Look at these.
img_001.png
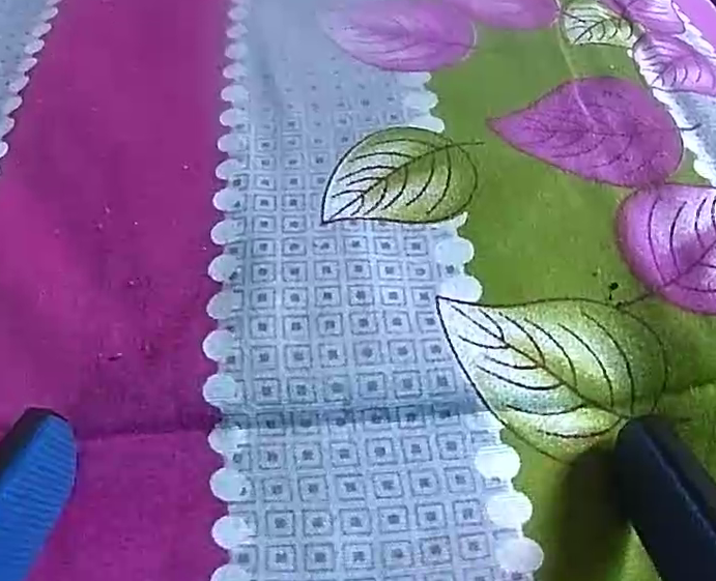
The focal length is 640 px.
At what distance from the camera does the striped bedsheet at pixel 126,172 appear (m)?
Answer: 0.126 m.
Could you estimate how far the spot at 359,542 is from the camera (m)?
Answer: 0.088 m.
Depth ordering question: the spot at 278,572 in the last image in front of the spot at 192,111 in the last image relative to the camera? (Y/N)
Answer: Y.
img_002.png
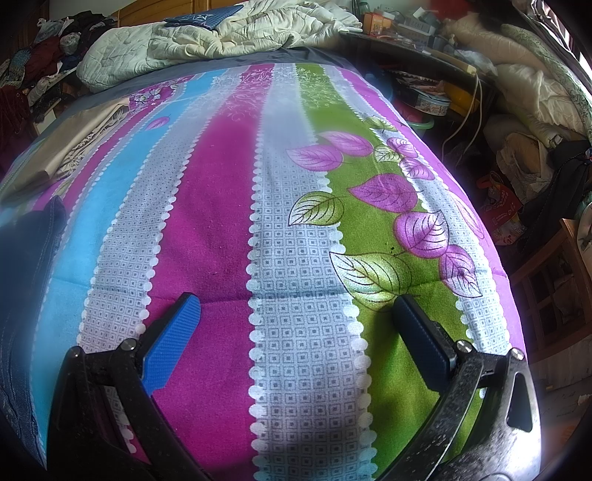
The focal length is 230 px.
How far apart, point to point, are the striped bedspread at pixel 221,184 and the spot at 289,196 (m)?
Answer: 0.047 m.
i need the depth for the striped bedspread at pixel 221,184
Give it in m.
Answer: 0.142 m.
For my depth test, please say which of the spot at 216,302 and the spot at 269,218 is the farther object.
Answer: The spot at 269,218.
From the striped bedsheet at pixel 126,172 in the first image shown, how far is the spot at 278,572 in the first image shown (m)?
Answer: 0.086 m.
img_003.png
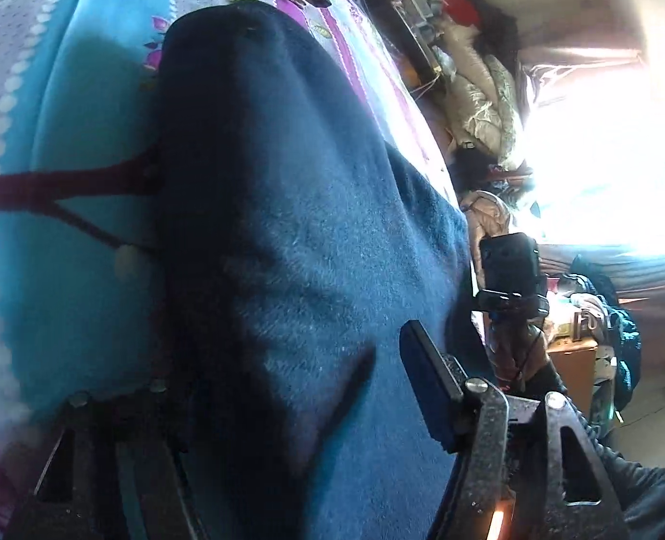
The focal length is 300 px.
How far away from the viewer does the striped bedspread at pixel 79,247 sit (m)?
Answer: 0.076 m.
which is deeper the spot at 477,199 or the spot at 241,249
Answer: The spot at 477,199.
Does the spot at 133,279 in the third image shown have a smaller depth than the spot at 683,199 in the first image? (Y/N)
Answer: Y.
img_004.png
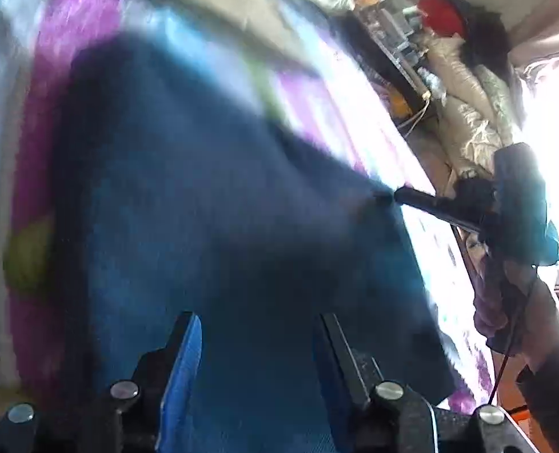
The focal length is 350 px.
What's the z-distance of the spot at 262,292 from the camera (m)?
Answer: 0.180 m.
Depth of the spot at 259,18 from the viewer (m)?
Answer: 0.465 m.
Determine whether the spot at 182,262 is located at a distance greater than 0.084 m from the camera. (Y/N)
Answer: Y.
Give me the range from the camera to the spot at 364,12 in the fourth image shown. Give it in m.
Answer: 1.371 m.
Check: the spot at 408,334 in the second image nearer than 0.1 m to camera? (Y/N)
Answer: Y.
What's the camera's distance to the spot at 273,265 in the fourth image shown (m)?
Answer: 0.195 m.
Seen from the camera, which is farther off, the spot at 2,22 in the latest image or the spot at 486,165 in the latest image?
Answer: The spot at 486,165 in the latest image.
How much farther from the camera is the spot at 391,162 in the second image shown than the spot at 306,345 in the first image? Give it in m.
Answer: 0.056 m.
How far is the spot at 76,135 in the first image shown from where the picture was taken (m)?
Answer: 0.132 m.
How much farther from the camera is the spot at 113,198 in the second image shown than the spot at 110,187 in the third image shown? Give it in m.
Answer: 0.053 m.
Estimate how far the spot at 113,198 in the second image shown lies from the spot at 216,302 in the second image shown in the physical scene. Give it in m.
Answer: 0.133 m.
